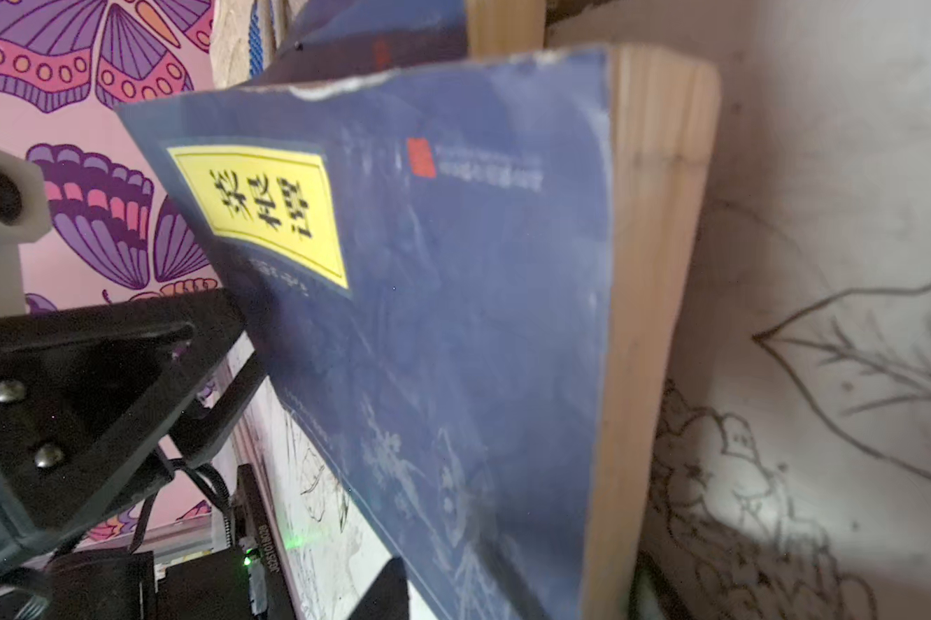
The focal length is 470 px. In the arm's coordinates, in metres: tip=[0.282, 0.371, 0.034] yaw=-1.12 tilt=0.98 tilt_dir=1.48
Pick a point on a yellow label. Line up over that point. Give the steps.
Yellow label: at (264, 190)
Where the gripper would land: (511, 584)
Error right in the picture ≈ -0.067 m
Error up in the picture ≈ 0.080 m
Picture right, in the arm's axes = (cos(yaw), sin(yaw)) = (cos(-1.12), sin(-1.12)) = (0.436, -0.900)
Picture up, in the arm's axes = (-sin(yaw), cos(yaw)) = (0.900, 0.436)
Move = error right × picture right + error up × picture up = -0.067 × (0.436, -0.900) + 0.080 × (0.900, 0.436) = (0.043, 0.095) m
Target = tip + move = (0.282, 0.371) + (0.043, 0.095) = (0.325, 0.466) m
Length of the move = √(0.043² + 0.095²) = 0.104 m
Lined up before the move (within 0.02 m)? 0.104 ≥ 0.02, so no
